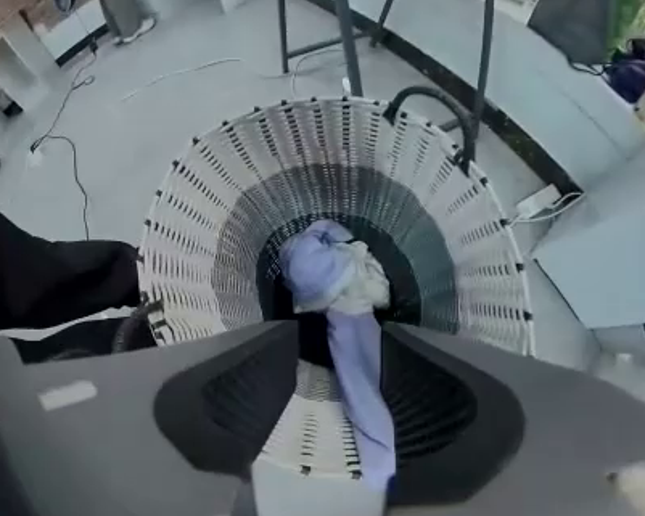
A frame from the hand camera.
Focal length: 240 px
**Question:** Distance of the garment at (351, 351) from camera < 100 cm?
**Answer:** Yes

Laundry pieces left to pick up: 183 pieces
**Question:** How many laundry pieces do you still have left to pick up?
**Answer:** 183 pieces

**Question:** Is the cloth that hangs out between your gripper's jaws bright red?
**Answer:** No, the cloth between the jaws is light purple, not bright red.

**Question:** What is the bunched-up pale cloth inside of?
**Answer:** The bunched-up cloth is inside the round woven basket.

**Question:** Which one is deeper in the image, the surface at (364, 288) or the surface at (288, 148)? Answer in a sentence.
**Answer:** Out of the surface at (288, 148) and the surface at (364, 288), the one further from the camera is the surface at (364, 288).

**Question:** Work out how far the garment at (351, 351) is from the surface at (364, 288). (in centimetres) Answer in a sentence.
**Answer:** The garment at (351, 351) and the surface at (364, 288) are 17.9 cm apart.

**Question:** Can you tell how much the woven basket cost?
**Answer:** No, I can't tell the basket's price from the photo.

